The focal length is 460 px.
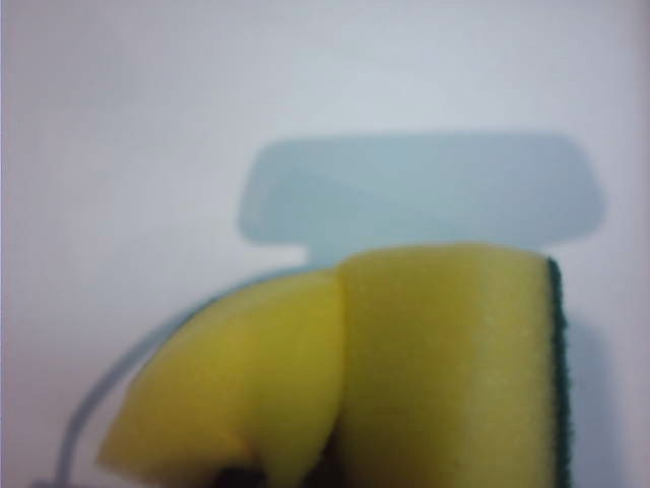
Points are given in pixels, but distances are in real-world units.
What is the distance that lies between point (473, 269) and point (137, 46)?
0.324 ft

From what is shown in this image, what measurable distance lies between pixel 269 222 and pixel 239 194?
1.0 cm

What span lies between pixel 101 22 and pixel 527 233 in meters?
0.12

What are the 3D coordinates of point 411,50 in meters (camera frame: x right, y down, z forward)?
(0.018, -0.043, 0.103)

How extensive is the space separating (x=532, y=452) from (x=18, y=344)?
124mm

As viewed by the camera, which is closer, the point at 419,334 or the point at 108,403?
the point at 419,334

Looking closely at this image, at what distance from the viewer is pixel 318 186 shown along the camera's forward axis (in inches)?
4.20

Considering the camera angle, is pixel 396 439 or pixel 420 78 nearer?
pixel 396 439

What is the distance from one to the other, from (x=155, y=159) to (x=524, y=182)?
0.09 metres

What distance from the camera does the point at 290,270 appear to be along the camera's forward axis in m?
0.11

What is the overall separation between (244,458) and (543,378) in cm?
4.9

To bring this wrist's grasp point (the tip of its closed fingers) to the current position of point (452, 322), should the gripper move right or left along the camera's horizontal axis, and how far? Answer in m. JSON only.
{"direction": "right", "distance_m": 0.028}

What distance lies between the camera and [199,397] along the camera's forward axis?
0.08 m

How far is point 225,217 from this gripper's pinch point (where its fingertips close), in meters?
0.05

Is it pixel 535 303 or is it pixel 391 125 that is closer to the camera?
pixel 535 303

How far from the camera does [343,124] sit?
106mm

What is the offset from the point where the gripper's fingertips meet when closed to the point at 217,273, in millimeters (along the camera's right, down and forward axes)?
(-18, -30, 15)

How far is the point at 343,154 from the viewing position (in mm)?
106

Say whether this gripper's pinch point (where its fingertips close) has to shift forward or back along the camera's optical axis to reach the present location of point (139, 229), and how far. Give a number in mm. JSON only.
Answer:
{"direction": "forward", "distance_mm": 19}

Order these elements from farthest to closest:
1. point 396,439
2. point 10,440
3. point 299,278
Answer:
point 10,440
point 299,278
point 396,439

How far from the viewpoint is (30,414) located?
120 mm

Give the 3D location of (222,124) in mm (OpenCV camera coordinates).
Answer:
(-26, -28, 112)

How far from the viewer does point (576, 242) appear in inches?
3.78

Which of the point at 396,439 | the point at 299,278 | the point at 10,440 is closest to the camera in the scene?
the point at 396,439

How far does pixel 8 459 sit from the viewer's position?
4.78 inches

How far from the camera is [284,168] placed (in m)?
0.11

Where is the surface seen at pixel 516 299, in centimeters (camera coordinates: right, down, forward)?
(2.9, 0.9, 7.3)
